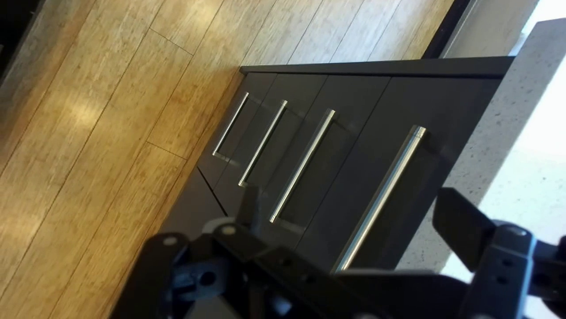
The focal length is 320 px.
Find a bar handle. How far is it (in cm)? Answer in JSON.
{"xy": [246, 173], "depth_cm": 58.0}
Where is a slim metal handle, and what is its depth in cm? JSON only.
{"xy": [329, 115], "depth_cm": 43.7}
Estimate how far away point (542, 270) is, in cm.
11.1
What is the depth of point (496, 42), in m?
1.229
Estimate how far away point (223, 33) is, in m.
1.003
